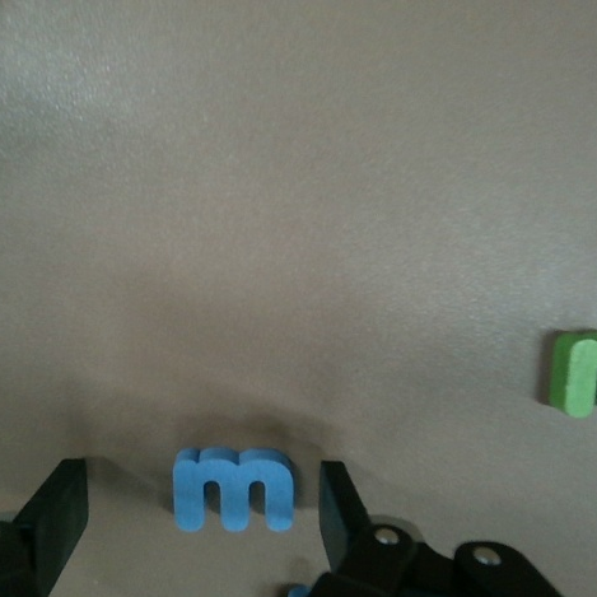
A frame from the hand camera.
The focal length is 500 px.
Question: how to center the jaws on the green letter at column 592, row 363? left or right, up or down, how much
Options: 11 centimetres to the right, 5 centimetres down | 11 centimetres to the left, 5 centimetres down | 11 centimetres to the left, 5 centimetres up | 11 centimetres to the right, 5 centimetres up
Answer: 11 centimetres to the right, 5 centimetres up

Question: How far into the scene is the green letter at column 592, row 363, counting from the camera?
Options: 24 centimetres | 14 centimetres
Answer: 14 centimetres

